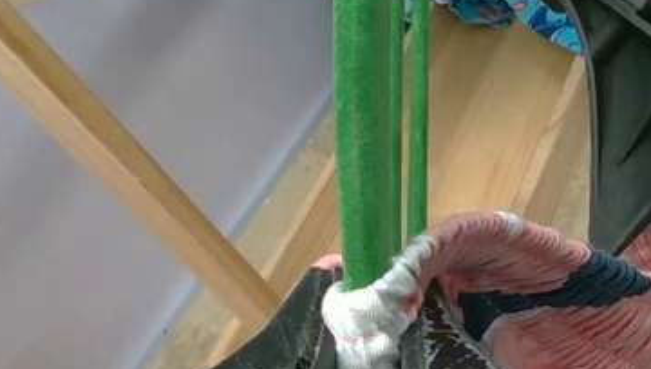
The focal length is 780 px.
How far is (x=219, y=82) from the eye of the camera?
863 millimetres

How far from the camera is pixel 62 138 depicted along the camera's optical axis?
458 mm

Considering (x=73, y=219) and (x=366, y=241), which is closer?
(x=366, y=241)

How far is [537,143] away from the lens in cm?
73.1

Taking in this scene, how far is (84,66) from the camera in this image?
2.454 ft

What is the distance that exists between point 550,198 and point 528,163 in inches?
2.61

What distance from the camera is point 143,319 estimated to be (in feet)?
2.72

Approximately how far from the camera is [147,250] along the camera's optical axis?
82.4 cm

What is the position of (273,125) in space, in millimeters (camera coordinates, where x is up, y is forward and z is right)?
(70, 925, -58)

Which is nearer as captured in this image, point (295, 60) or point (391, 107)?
point (391, 107)

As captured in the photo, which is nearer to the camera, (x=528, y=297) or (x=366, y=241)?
(x=366, y=241)

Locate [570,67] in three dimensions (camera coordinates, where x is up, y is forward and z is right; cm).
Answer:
(12.1, 78.0, 25.5)

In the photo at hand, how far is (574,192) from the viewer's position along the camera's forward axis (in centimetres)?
68.2

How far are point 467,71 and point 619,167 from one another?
0.58 meters

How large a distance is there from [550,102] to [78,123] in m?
0.49

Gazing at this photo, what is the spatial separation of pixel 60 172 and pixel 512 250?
2.193ft

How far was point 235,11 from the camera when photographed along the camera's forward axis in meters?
0.86

